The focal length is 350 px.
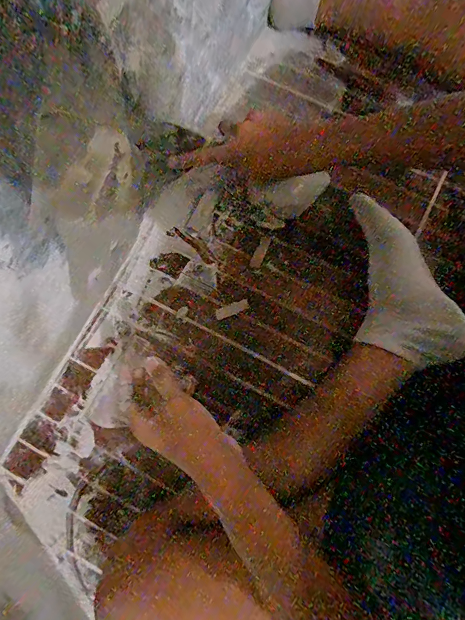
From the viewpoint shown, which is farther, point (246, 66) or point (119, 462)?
point (246, 66)

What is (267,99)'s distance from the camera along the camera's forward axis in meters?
0.548

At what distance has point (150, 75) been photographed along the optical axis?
0.351 meters

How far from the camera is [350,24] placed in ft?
1.775

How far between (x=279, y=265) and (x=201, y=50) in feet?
0.912

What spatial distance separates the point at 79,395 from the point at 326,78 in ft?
1.932

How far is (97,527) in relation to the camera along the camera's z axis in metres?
0.418

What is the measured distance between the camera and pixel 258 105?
54.7cm

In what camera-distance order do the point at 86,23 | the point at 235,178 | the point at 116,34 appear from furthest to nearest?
the point at 235,178 → the point at 116,34 → the point at 86,23

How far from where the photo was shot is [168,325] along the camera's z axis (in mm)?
468

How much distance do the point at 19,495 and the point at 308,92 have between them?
2.260ft

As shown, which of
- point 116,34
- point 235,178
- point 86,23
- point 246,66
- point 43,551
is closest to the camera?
point 86,23

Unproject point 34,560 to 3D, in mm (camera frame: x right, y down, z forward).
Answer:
(-222, 282, 394)

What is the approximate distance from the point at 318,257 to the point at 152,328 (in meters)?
0.243

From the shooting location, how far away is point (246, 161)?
52.1cm

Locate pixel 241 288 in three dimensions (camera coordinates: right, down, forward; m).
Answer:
(0.013, -0.029, 0.480)

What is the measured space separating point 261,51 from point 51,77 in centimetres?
43.7

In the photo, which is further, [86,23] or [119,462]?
[119,462]

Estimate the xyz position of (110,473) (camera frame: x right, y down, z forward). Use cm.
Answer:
(-15.0, 20.1, 43.1)

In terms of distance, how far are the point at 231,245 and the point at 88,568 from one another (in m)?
0.436

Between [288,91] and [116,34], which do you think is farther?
[288,91]

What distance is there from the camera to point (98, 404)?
17.66 inches

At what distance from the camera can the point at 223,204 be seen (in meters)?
0.503
